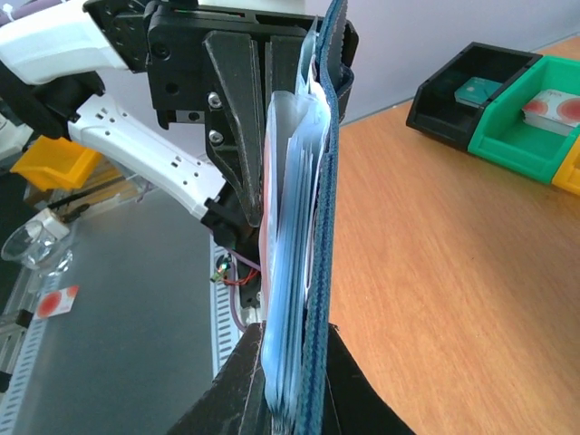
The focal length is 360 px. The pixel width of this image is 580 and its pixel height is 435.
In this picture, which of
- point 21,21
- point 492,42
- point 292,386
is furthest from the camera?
point 492,42

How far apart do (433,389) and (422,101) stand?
444 millimetres

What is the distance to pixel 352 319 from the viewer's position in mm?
468

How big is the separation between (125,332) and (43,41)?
436mm

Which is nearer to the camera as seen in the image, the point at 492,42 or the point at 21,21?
the point at 21,21

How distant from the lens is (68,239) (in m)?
0.780

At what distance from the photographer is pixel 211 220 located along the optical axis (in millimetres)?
475

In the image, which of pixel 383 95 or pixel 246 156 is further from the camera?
pixel 383 95

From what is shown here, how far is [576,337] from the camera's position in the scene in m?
0.374

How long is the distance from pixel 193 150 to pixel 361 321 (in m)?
0.532

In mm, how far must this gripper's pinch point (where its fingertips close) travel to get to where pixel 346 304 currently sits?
406

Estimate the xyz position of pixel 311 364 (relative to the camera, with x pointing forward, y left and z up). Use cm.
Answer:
(6.1, -0.4, -2.6)

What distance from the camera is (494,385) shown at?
1.223 feet

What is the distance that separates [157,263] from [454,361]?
1.646 ft

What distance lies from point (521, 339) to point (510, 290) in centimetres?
5.9

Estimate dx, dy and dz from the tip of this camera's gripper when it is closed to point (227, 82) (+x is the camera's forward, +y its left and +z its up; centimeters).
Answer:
(4.5, 2.4, 8.6)

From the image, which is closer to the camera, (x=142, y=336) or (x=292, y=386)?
(x=292, y=386)

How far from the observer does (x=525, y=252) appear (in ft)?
1.466

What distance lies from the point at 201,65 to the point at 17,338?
2.383 ft

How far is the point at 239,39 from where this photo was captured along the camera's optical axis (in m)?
0.148

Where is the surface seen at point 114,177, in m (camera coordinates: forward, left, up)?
(0.879, 0.428, 0.093)

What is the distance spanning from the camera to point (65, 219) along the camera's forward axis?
2.701 feet

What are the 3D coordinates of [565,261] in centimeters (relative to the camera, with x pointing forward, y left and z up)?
(42.4, -33.4, -5.6)

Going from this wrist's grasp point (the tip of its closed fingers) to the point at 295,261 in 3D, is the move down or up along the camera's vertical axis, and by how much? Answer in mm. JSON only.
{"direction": "up", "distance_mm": 24}

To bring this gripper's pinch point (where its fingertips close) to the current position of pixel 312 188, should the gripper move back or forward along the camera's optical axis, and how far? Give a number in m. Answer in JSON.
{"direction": "back", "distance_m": 0.017}

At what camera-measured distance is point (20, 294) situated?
722mm

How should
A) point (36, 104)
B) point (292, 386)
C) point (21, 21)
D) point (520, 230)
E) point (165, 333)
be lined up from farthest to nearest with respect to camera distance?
point (165, 333) → point (520, 230) → point (36, 104) → point (21, 21) → point (292, 386)
